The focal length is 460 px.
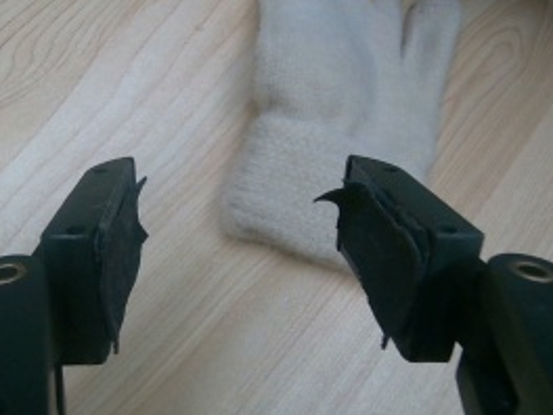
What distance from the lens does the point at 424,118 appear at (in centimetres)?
22.5

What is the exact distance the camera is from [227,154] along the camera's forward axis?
0.628 ft

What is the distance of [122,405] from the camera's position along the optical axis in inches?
5.75

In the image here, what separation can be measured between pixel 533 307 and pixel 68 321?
0.07 metres

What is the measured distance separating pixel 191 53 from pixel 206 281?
0.351 feet

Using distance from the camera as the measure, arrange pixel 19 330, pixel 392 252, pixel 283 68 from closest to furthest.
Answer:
pixel 19 330 → pixel 392 252 → pixel 283 68

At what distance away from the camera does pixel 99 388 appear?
146 mm

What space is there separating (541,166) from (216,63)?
16.1cm

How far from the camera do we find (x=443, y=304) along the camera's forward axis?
8.2cm

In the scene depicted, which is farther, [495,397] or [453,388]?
[453,388]

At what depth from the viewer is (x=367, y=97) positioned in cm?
21.6

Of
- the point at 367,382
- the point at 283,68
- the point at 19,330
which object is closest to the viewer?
the point at 19,330

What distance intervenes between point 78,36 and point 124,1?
31mm

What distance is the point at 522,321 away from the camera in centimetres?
6.6

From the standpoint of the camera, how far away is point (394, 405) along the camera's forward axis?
0.564 feet

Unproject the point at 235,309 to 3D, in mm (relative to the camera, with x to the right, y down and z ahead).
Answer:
(-16, 38, 169)

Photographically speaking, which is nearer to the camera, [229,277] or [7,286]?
[7,286]

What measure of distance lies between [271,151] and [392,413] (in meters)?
0.11

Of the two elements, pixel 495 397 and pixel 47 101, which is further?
pixel 47 101

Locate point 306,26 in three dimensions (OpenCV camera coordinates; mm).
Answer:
(13, -84, 213)

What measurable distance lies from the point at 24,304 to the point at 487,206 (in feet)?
0.66

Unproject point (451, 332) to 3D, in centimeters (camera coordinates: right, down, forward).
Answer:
(3.0, 2.2, 8.4)

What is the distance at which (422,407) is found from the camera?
17.4cm
